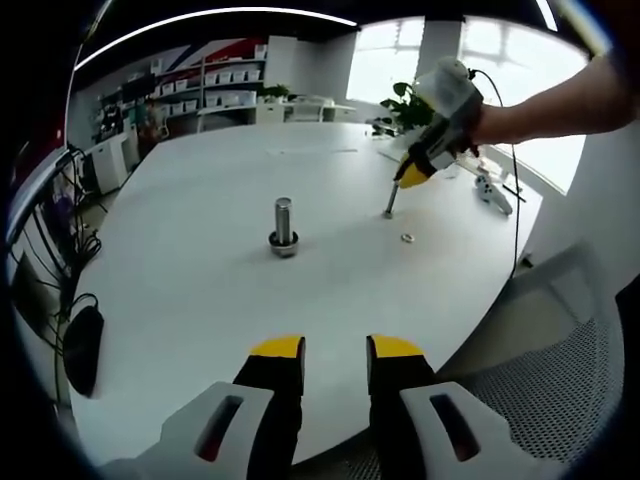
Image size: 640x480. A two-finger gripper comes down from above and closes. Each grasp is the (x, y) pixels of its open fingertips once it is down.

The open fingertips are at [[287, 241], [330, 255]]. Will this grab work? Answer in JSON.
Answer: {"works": false, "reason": "misses"}

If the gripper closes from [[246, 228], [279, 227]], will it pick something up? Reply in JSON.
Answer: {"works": false, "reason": "finger_hits_object"}

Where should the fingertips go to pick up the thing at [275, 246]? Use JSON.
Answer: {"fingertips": [[269, 222], [298, 229]]}

